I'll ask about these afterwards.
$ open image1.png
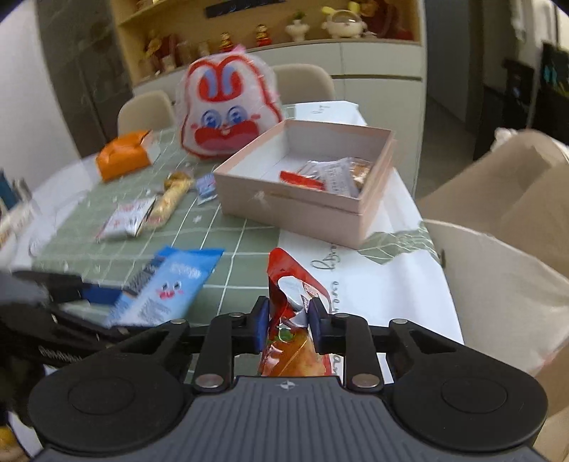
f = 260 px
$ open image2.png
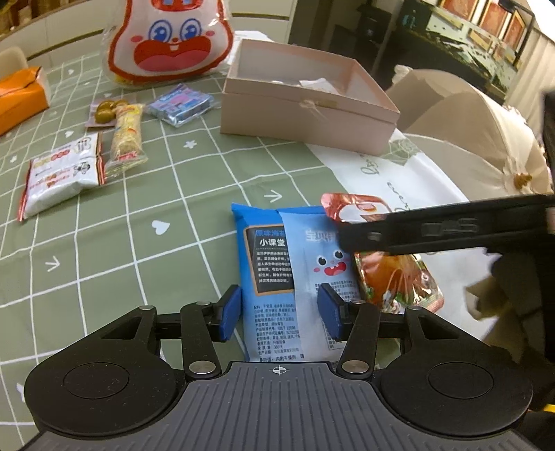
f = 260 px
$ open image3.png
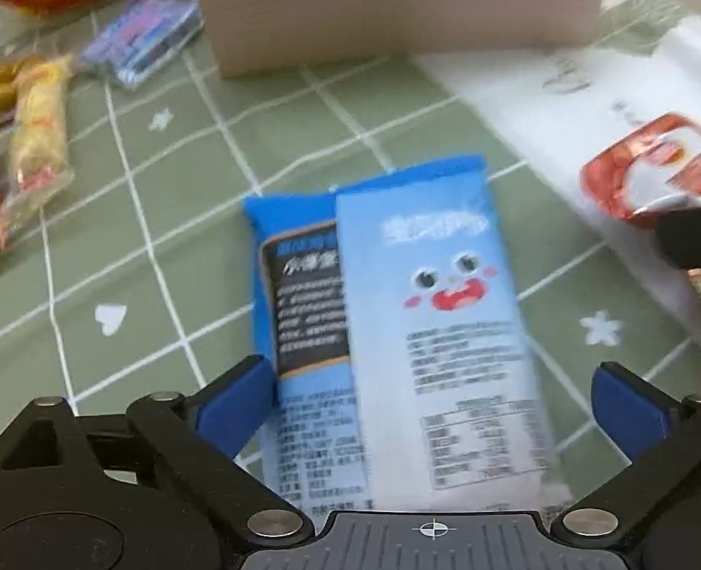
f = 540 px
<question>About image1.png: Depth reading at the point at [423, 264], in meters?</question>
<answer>0.249m.</answer>
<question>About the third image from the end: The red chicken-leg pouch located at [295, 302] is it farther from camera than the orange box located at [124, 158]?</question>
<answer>No.</answer>
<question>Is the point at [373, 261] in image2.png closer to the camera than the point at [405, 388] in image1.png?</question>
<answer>No.</answer>
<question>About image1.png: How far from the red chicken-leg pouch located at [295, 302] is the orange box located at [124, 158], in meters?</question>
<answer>0.614m.</answer>
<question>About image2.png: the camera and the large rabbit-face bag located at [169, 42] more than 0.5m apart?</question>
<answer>No.</answer>
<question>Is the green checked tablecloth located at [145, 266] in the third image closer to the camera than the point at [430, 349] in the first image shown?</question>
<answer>No.</answer>
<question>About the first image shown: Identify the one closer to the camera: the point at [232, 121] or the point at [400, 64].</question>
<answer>The point at [232, 121].</answer>
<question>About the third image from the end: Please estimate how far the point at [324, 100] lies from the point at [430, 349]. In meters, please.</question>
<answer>0.911m.</answer>
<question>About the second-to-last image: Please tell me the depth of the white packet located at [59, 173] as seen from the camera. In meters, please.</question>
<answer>0.180m.</answer>
